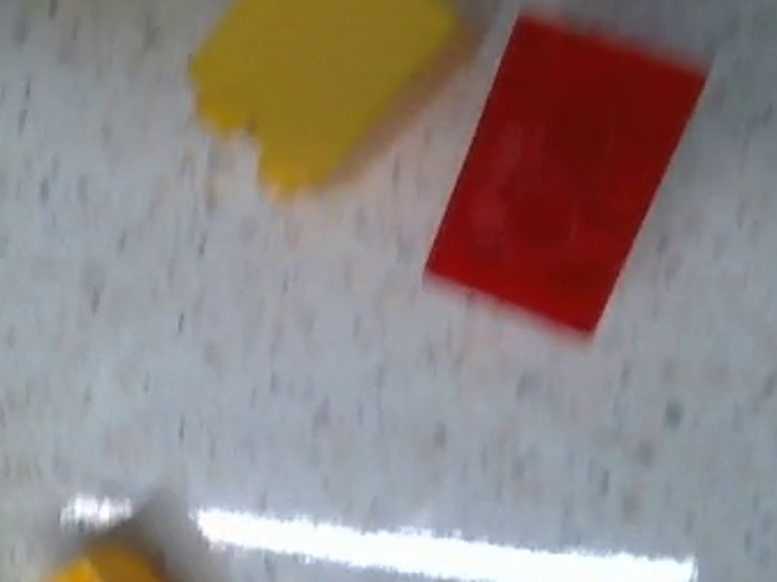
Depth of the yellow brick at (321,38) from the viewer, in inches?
Maybe 5.9 in.
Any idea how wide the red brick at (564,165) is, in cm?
Just about 3.1 cm.
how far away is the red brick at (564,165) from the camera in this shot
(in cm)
15.2 cm, roughly.
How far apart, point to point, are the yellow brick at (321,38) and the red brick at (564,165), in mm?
Roughly 46 mm.
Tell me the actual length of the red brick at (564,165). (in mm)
Somewhere around 46 mm.
